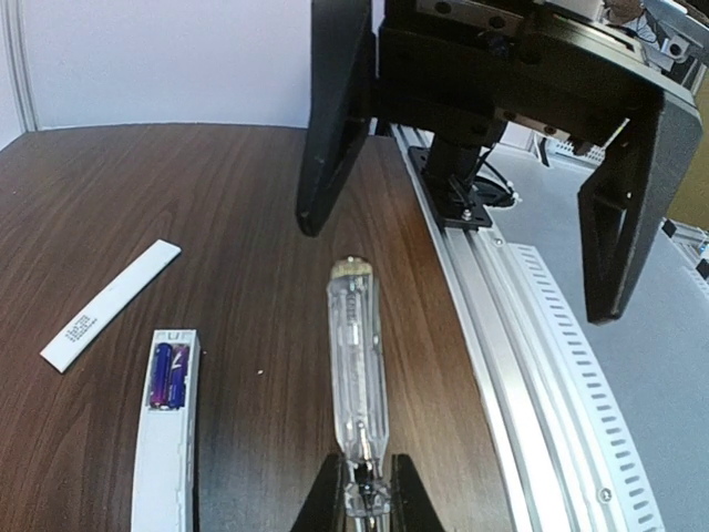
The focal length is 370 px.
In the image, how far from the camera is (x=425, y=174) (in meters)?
0.46

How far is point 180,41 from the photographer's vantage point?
48.2 centimetres

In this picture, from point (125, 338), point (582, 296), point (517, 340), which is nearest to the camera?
point (125, 338)

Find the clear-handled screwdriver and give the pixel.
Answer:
(357,367)

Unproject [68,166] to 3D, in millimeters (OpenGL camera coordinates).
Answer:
(-411, 153, -391)

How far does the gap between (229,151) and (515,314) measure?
403mm

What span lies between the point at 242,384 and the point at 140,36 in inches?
23.99

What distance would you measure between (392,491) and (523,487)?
0.610 feet

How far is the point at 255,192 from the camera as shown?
0.40 meters

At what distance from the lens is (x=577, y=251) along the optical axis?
418 mm

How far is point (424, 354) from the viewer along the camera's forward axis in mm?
272

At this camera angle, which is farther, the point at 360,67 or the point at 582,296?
the point at 582,296

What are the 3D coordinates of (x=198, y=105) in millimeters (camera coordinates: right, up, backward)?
(-285, 294, -555)

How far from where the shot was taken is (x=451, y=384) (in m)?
0.26

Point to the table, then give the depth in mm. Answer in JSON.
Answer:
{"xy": [255, 201], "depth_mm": 382}

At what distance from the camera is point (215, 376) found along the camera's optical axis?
0.23 m

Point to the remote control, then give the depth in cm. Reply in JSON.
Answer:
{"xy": [166, 459], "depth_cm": 16.0}

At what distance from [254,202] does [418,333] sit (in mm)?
221

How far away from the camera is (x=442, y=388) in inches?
9.89

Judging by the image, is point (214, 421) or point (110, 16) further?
point (110, 16)
